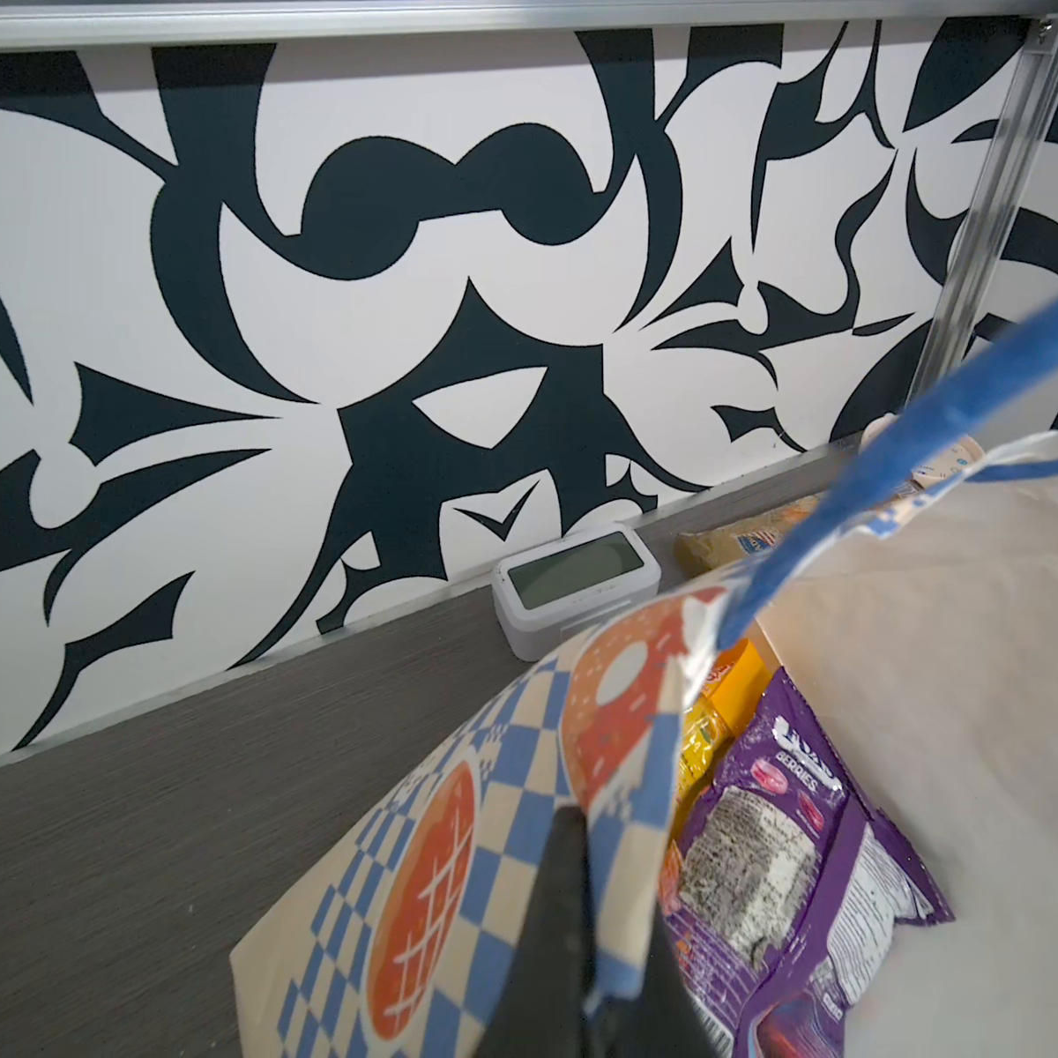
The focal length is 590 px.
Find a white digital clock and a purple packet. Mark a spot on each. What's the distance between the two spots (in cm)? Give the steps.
White digital clock: pixel (575, 578), depth ≈ 49.4 cm
Purple packet: pixel (798, 872), depth ≈ 25.3 cm
Offset in the image plane ≈ 13.4 cm
Depth offset = 49.4 − 25.3 = 24.1 cm
Distance = √(offset in the image plane² + depth offset²) = √(13.4² + 24.1²) = 27.6 cm
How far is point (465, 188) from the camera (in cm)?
42.4
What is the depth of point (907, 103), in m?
0.584
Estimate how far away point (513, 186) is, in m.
0.439
